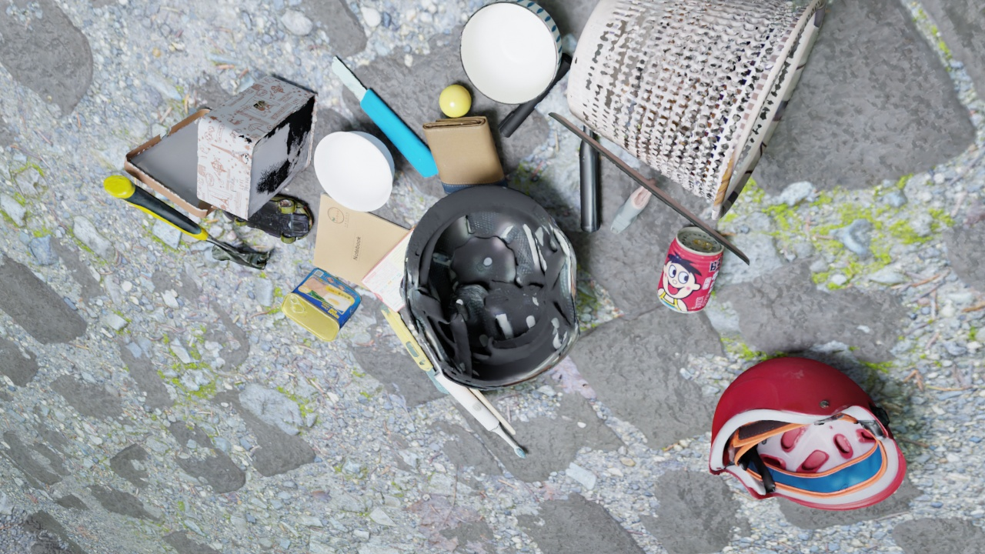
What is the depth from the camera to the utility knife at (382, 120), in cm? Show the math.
Edges: (333, 58), (436, 174)
Actual size across the view ≈ 21.0 cm
Size in pixels = √((436 − 333)² + (174 − 58)²) = 155 px
Focal length ≈ 710 px
Depth = focal length × actual size ÷ size in pixels = 710 × 21.0 ÷ 155 = 96.2 cm
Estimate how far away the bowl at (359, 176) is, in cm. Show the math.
Edges: (314, 170), (395, 170)
Actual size across the view ≈ 11.1 cm
Size in pixels = 395 − 314 = 81 px
Depth = focal length × actual size ÷ size in pixels = 710 × 11.1 ÷ 81 = 97.3 cm
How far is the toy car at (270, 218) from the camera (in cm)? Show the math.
Edges: (224, 211), (298, 239)
Actual size across the view ≈ 12.4 cm
Size in pixels = √((298 − 224)² + (239 − 211)²) = 79 px
Depth = focal length × actual size ÷ size in pixels = 710 × 12.4 ÷ 79 = 111.4 cm
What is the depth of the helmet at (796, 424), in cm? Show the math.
Edges: (708, 457), (905, 459)
Actual size across the view ≈ 25.9 cm
Size in pixels = √((905 − 708)² + (459 − 457)²) = 197 px
Depth = focal length × actual size ÷ size in pixels = 710 × 25.9 ÷ 197 = 93.3 cm
